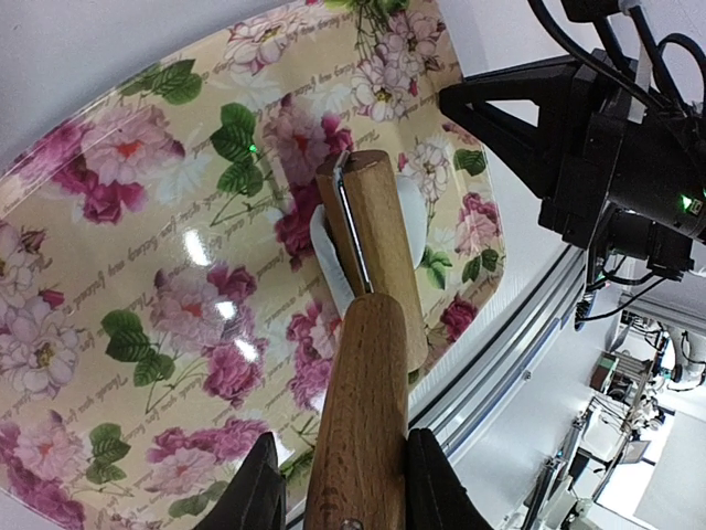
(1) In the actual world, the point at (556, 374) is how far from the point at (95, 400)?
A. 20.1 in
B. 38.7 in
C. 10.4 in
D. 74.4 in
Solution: A. 20.1 in
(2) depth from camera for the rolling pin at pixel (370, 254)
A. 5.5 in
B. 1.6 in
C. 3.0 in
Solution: A. 5.5 in
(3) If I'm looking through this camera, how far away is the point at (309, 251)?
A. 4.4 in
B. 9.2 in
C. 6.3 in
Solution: C. 6.3 in
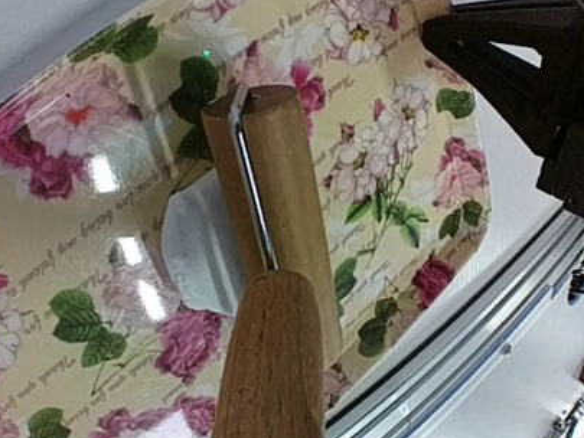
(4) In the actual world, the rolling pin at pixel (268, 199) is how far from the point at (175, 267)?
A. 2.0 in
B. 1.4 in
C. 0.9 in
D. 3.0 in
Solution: A. 2.0 in
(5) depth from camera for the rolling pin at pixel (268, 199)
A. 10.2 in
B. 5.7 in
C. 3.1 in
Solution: B. 5.7 in
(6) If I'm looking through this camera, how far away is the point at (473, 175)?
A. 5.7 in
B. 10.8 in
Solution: B. 10.8 in
